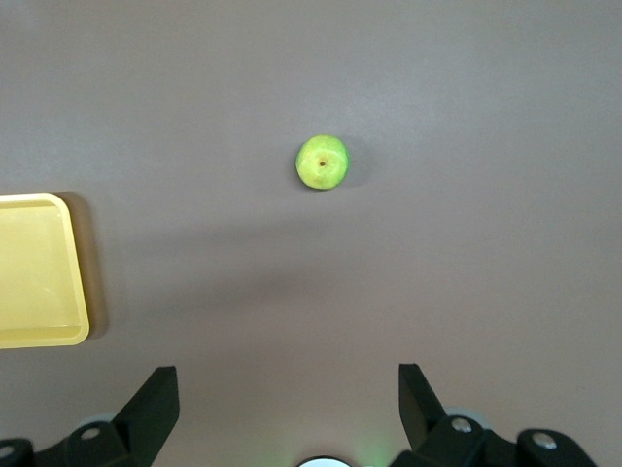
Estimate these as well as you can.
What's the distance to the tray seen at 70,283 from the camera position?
around 0.656 metres
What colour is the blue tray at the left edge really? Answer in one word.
Yellow
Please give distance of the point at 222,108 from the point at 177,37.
around 0.122 metres
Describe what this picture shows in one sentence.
A green fruit and a partly visible yellow tray sit on a grey surface, with two black gripper fingers at the bottom of the view.
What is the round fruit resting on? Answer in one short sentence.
It is resting on a plain grey surface.
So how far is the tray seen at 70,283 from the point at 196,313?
around 0.229 metres
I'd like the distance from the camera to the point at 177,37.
around 0.567 metres
